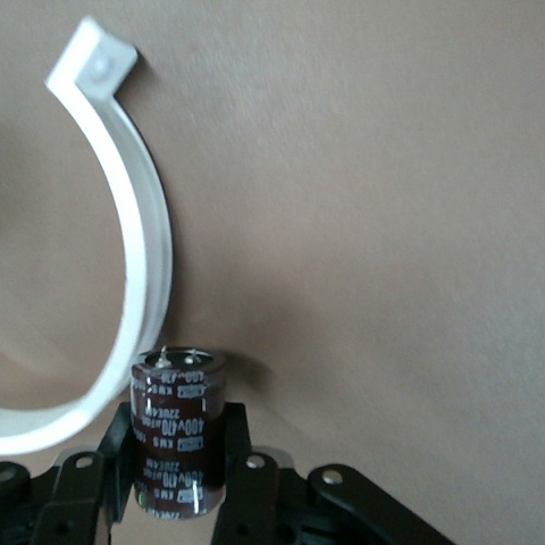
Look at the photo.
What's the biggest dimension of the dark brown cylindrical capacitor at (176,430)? 5 centimeters.
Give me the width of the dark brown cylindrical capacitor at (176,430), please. 3 centimeters.
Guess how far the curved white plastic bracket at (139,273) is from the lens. 15 centimeters.
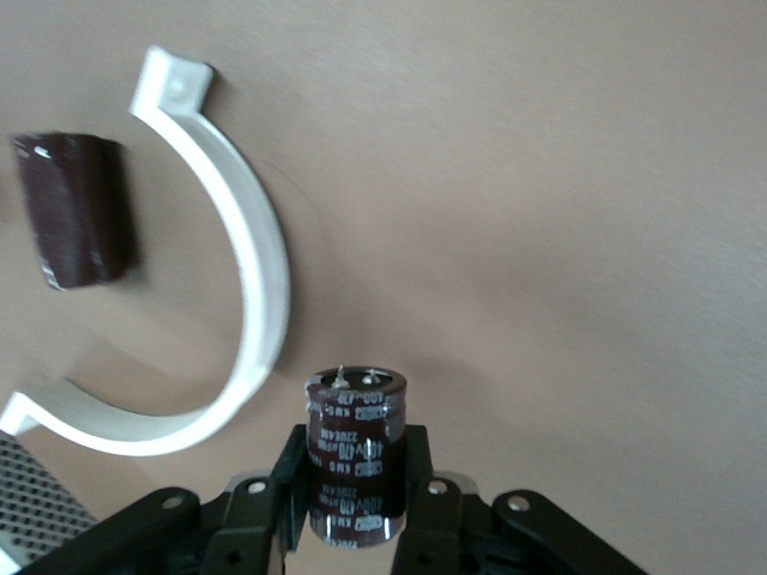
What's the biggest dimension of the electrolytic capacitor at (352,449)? 5 centimeters.
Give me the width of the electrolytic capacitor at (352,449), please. 3 centimeters.
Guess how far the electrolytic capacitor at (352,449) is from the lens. 13 centimeters.
